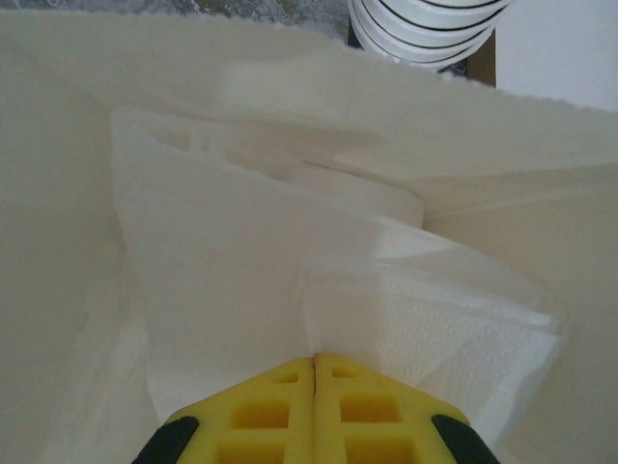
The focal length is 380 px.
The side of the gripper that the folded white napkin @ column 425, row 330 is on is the right.
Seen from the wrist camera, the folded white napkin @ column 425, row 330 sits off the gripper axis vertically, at 0.5 inches up.
